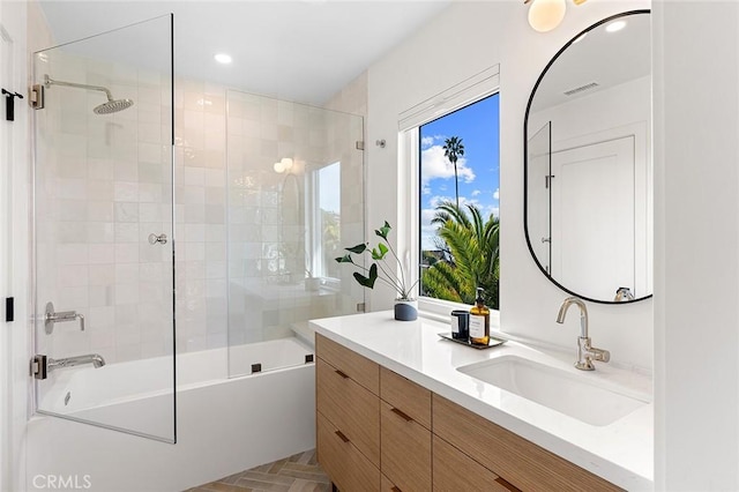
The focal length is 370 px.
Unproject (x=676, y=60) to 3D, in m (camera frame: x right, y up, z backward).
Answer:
(0.39, 0.24, -0.47)

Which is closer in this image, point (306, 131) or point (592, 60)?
point (592, 60)

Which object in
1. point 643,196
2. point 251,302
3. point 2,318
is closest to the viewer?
point 643,196

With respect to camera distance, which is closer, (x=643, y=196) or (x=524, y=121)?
(x=643, y=196)

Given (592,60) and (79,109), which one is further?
(79,109)

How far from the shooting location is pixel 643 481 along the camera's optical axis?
64 centimetres

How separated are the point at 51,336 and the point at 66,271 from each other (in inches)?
13.1

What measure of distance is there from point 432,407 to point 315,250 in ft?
5.71

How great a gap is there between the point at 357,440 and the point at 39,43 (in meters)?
2.53

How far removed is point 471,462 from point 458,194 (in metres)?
1.60

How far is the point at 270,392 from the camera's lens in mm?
2227

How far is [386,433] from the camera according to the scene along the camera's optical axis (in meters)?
1.37

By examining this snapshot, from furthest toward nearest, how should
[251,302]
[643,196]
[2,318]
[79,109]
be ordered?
[251,302] → [79,109] → [2,318] → [643,196]

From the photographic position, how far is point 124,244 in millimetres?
2027

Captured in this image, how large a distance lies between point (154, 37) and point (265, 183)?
1102 millimetres

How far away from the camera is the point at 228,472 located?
6.75ft

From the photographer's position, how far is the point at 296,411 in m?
2.29

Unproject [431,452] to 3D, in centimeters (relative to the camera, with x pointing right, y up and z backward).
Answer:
(20, -65, -116)

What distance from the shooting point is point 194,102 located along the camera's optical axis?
2.80 metres

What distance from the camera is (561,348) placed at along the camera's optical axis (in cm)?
141

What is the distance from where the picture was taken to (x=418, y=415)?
121 centimetres

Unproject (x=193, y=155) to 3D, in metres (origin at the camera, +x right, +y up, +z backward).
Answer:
(-1.35, 0.70, -2.80)

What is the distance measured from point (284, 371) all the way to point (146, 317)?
858 millimetres
